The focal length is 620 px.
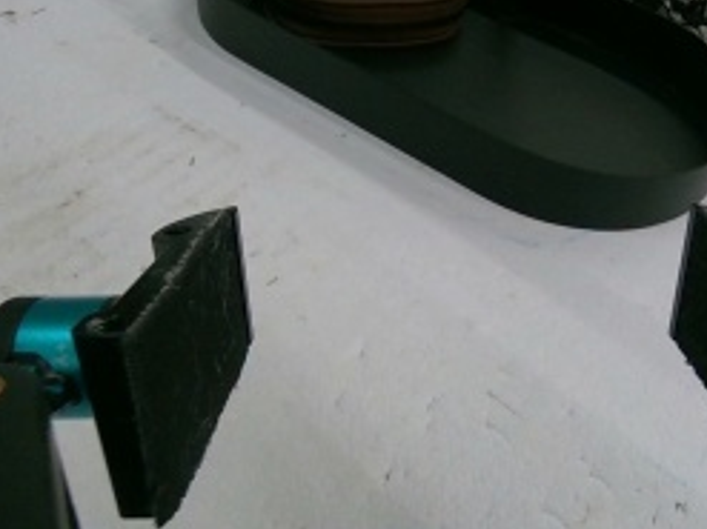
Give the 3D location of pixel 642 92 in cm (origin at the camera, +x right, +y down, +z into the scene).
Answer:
(15.3, -9.1, 31.7)

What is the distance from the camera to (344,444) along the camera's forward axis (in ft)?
0.600

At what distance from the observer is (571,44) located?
0.342 meters

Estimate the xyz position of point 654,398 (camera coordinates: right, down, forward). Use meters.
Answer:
(0.099, 0.044, 0.195)

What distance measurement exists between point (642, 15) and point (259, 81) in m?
0.201

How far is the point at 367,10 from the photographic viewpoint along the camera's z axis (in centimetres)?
31.1

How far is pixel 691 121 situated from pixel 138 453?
313mm

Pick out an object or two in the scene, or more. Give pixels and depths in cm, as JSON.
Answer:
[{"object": "tray", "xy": [605, 121], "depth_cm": 29.8}]

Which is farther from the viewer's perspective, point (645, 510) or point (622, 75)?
point (622, 75)

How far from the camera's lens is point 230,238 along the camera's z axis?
4.12 inches

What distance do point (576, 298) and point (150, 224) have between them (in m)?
0.160

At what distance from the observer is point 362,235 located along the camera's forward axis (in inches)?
9.40

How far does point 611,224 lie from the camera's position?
243 millimetres

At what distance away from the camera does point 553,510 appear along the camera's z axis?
171mm

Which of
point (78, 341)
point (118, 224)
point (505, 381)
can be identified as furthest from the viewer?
point (118, 224)

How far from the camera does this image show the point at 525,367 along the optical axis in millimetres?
202

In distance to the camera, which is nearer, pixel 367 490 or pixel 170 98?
pixel 367 490

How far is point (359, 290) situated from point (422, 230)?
0.039 metres
